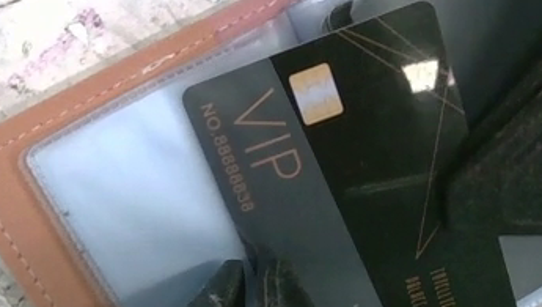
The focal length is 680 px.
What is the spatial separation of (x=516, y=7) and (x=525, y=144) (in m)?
0.039

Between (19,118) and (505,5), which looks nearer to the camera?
(19,118)

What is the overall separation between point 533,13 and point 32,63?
0.110m

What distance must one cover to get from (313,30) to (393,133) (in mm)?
28

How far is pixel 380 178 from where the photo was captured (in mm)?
149

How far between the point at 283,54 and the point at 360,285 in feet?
0.179

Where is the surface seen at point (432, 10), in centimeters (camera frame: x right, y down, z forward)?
(3.5, -3.0, 14.6)

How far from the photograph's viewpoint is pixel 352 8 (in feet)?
0.477

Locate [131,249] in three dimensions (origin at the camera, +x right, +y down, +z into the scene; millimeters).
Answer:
(-29, 20, 142)

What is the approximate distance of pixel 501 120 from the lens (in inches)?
5.61

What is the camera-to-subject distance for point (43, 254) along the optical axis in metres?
0.138

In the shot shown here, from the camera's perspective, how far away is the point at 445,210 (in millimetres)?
147

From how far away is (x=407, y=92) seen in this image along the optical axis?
5.80 inches

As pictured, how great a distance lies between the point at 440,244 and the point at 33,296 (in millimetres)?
89

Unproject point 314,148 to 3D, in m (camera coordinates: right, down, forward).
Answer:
(0.009, -0.001, 0.145)

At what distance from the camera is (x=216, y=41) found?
0.142 meters

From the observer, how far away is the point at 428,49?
14.7 centimetres

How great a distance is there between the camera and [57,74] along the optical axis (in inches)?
5.40

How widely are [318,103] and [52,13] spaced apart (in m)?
0.056
